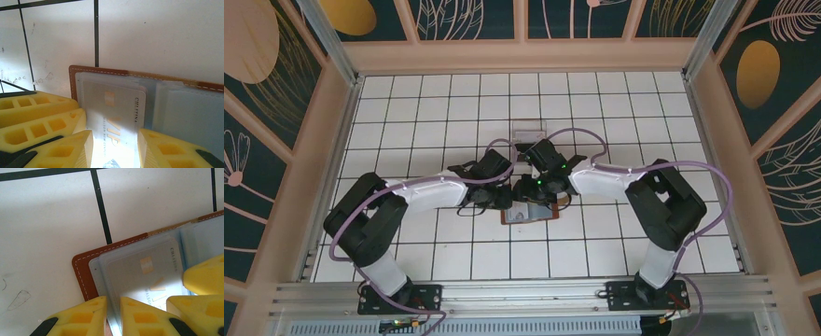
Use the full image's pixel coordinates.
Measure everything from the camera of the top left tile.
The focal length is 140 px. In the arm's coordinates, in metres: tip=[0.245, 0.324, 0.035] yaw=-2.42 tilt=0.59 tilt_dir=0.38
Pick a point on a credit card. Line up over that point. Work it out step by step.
Credit card: pixel (115, 105)
Going straight down, the gripper lands at: (121, 130)
Error right in the image ≈ -0.003 m
Error up in the image ≈ 0.019 m
Image right, in the arm's axes = (cos(yaw), sin(yaw)) = (cos(-2.42), sin(-2.42)) = (-0.751, -0.661)
Image up, in the arm's axes = (-sin(yaw), cos(yaw)) = (0.661, -0.751)
Move = error right · image right + error up · image up = -0.003 · (-0.751, -0.661) + 0.019 · (0.661, -0.751) = (0.015, -0.012) m
Target = tip + move = (0.245, 0.324) + (0.015, -0.012) = (0.260, 0.312) m
Length of the move = √(0.015² + (-0.012)²) = 0.019 m
Lined up before the move (within 0.02 m)? 0.019 < 0.02, so yes
